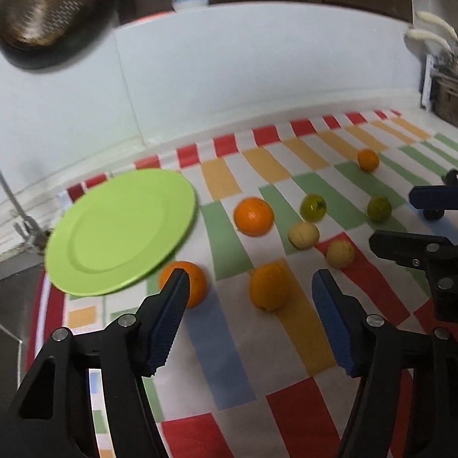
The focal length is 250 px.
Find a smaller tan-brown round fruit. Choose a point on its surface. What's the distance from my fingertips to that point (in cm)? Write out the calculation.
Where the fingertips would meet: pixel (250, 274), depth ≈ 13.1 cm
Smaller tan-brown round fruit: pixel (303, 235), depth ≈ 22.0 cm
Forward = object depth − fingertip depth = 22.0 − 13.1 = 8.9 cm
Right of the fingertips ≈ 4.8 cm
Down from the fingertips ≈ -1.2 cm
Distance = √(forward² + right² + down²) = √(8.9² + 4.8² + (-1.2)²) = 10.2 cm
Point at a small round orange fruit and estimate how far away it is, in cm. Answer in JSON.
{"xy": [367, 158], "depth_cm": 30.5}
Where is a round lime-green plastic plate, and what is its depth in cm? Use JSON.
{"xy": [125, 224], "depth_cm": 28.0}
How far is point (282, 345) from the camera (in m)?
0.16
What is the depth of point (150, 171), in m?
0.34
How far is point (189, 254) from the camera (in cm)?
24.0
